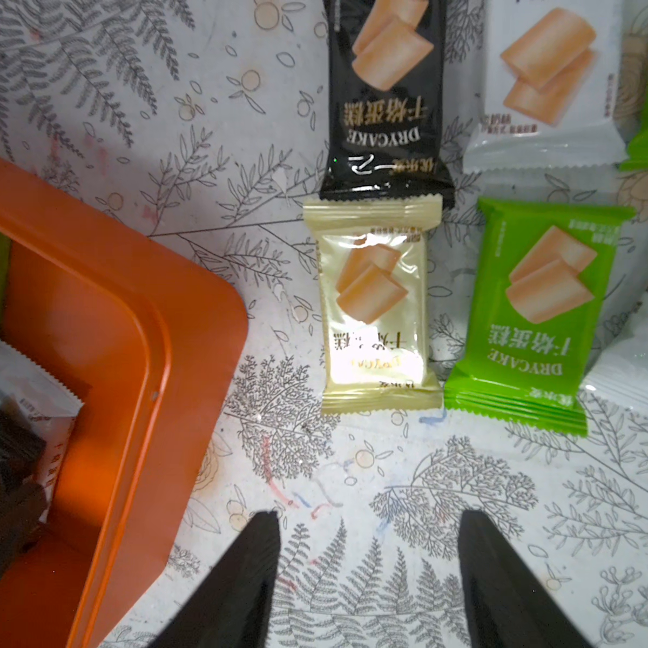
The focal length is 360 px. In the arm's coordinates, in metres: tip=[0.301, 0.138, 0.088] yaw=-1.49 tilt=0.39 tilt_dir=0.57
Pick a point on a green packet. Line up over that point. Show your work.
Green packet: at (548, 246)
Spot straight below the gripper: (401, 421)
Offset right in the image ≈ 0.053 m
Offset up in the image ≈ 0.072 m
Image right, in the arm's axes = (cos(yaw), sin(yaw)) = (cos(-1.49), sin(-1.49)) = (0.081, -0.997)
Image up, in the arm's axes = (-sin(yaw), cos(yaw)) = (0.997, 0.081)
Move = offset right * image right + offset up * image up = 0.053 * (0.081, -0.997) + 0.072 * (0.997, 0.081) = (0.076, -0.047) m
Target = tip + move = (0.301, 0.138) + (0.076, -0.047) = (0.377, 0.091) m
Length of the move = sqrt(0.076^2 + (-0.047)^2) = 0.089 m
Lined up already (within 0.02 m)? 0.089 >= 0.02, so no
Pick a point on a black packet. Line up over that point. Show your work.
Black packet: at (386, 125)
Spot straight below the gripper: (401, 421)
Offset right in the image ≈ -0.006 m
Offset up in the image ≈ 0.114 m
Image right, in the arm's axes = (cos(yaw), sin(yaw)) = (cos(-1.49), sin(-1.49)) = (0.081, -0.997)
Image up, in the arm's axes = (-sin(yaw), cos(yaw)) = (0.997, 0.081)
Move = offset right * image right + offset up * image up = -0.006 * (0.081, -0.997) + 0.114 * (0.997, 0.081) = (0.113, 0.015) m
Target = tip + move = (0.301, 0.138) + (0.113, 0.015) = (0.414, 0.153) m
Length of the move = sqrt(0.113^2 + 0.015^2) = 0.114 m
Lined up already (within 0.02 m)? 0.114 >= 0.02, so no
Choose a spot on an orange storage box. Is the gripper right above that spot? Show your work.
Orange storage box: at (148, 309)
Spot straight below the gripper: (401, 421)
Offset right in the image ≈ -0.079 m
Offset up in the image ≈ 0.051 m
Image right, in the arm's axes = (cos(yaw), sin(yaw)) = (cos(-1.49), sin(-1.49)) = (0.081, -0.997)
Image up, in the arm's axes = (-sin(yaw), cos(yaw)) = (0.997, 0.081)
Move = offset right * image right + offset up * image up = -0.079 * (0.081, -0.997) + 0.051 * (0.997, 0.081) = (0.044, 0.083) m
Target = tip + move = (0.301, 0.138) + (0.044, 0.083) = (0.345, 0.221) m
Length of the move = sqrt(0.044^2 + 0.083^2) = 0.094 m
Lined up (within 0.02 m)? 0.094 >= 0.02, so no
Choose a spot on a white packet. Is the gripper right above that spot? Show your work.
White packet: at (552, 52)
Spot straight below the gripper: (401, 421)
Offset right in the image ≈ 0.050 m
Offset up in the image ≈ 0.131 m
Image right, in the arm's axes = (cos(yaw), sin(yaw)) = (cos(-1.49), sin(-1.49)) = (0.081, -0.997)
Image up, in the arm's axes = (-sin(yaw), cos(yaw)) = (0.997, 0.081)
Move = offset right * image right + offset up * image up = 0.050 * (0.081, -0.997) + 0.131 * (0.997, 0.081) = (0.135, -0.039) m
Target = tip + move = (0.301, 0.138) + (0.135, -0.039) = (0.436, 0.099) m
Length of the move = sqrt(0.135^2 + (-0.039)^2) = 0.141 m
Lined up (within 0.02 m)? 0.141 >= 0.02, so no
